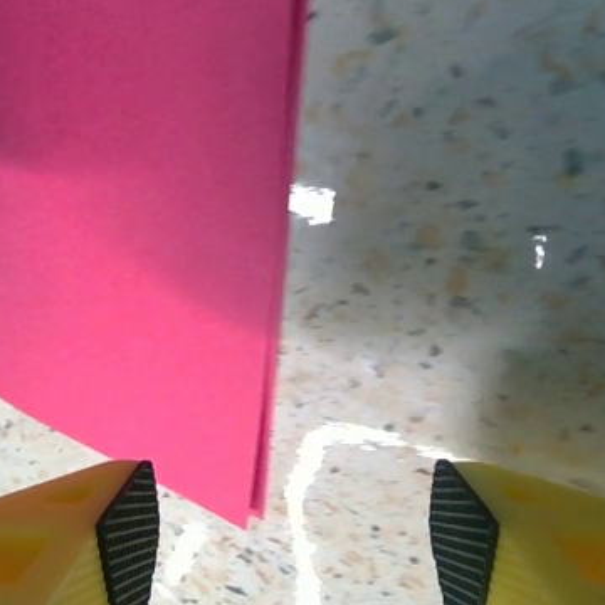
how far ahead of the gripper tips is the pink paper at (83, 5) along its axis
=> About 3.5 centimeters
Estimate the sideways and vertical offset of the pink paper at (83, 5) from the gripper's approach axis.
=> 3.2 centimeters left, 6.1 centimeters up
